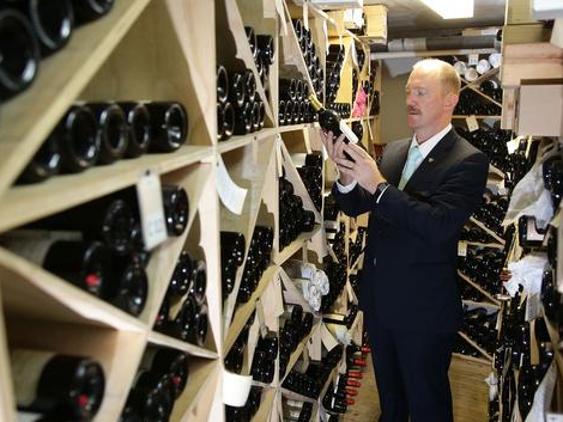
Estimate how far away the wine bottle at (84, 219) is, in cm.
100.2
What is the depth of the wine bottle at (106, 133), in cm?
97.5
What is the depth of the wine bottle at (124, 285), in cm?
102.7
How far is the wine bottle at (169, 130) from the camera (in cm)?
116.7
